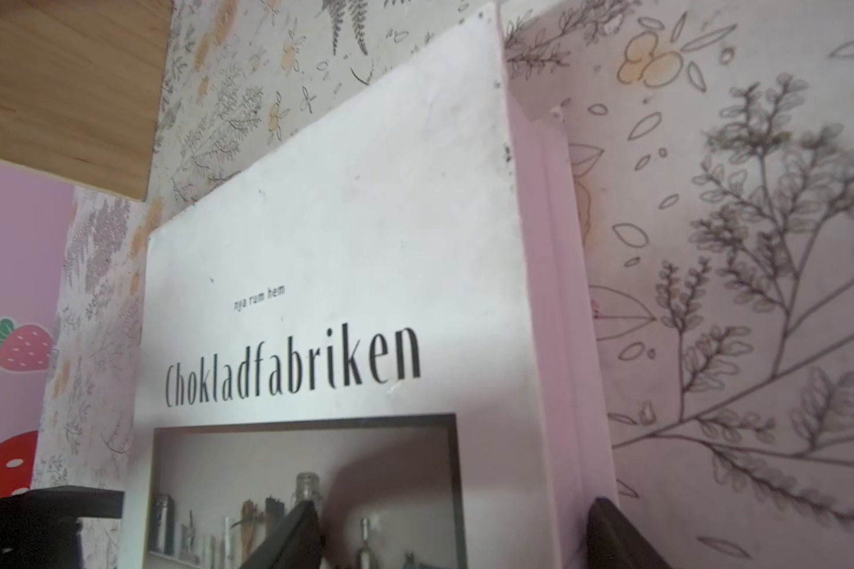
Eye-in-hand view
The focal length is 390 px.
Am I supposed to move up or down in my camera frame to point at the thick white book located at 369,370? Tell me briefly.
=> Shift up.
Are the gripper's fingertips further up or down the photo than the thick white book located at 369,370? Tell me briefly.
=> The gripper's fingertips are further down in the photo.
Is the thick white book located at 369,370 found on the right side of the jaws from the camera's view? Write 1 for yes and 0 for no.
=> 0
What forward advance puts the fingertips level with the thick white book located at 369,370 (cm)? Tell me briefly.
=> 2.1 cm from the fingertips.
